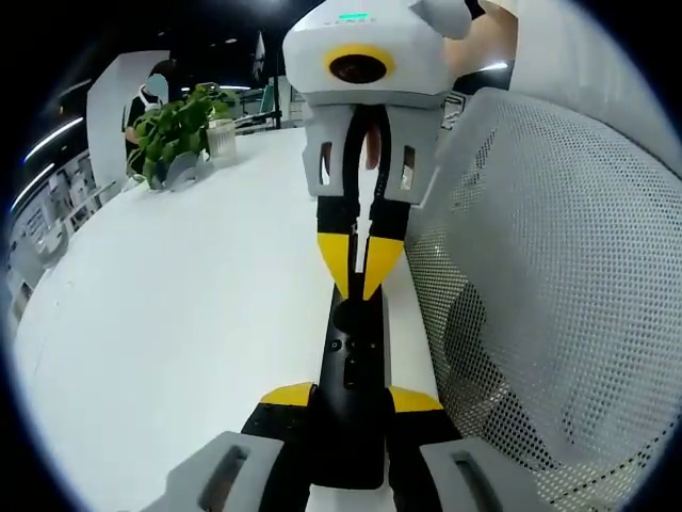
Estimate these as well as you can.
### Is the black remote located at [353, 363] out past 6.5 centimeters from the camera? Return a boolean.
true

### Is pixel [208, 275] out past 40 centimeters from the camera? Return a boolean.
false

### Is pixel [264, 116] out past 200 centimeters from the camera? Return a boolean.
false

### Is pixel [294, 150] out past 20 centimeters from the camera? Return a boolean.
true

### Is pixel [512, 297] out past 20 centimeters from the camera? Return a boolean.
false

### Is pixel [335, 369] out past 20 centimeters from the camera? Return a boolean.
false

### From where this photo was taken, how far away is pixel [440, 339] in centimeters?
16.0 centimeters

